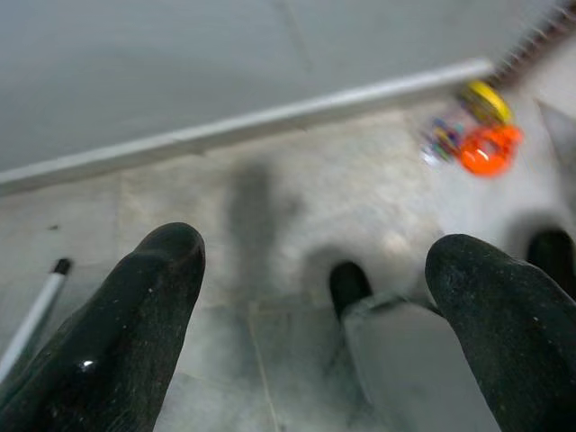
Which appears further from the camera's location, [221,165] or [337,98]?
[221,165]

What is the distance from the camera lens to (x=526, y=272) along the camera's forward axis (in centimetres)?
7.3

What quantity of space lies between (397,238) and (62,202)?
672 millimetres

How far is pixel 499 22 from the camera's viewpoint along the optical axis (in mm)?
426

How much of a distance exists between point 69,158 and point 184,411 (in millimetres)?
504

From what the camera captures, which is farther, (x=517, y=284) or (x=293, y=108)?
(x=293, y=108)

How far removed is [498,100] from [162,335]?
61.3cm

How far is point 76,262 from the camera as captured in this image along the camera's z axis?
730 mm

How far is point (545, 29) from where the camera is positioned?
16.84 inches

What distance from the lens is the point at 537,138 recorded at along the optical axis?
617 mm

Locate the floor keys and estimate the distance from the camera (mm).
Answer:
[468, 136], 621 mm

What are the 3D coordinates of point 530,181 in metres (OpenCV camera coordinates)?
(0.412, -0.063, 0.618)

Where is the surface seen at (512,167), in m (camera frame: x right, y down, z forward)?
(0.384, -0.086, 0.622)

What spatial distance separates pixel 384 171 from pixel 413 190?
6.1cm

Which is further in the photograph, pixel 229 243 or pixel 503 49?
pixel 229 243

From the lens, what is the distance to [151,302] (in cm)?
6.7

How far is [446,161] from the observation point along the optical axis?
2.091 ft

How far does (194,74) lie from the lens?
419mm
